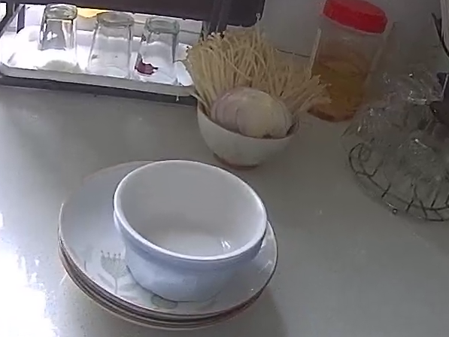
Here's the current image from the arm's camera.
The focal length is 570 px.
Operator: What is the depth value of the plate seen at column 92, row 249 (cm)?
Robot: 46.0 cm
Operator: Could you tell me whether the white ceramic bowl seen at column 188, row 222 would fit into a gap 20 cm wide? Return a boolean.
Robot: true
Operator: Measure the straight-line distance from the plate seen at column 92, row 249 to the white ceramic bowl seen at column 188, row 222. In cm, please.
Robot: 9.1 cm
Operator: Camera-to-white ceramic bowl seen at column 188, row 222 range (cm)?
Robot: 50.2 cm
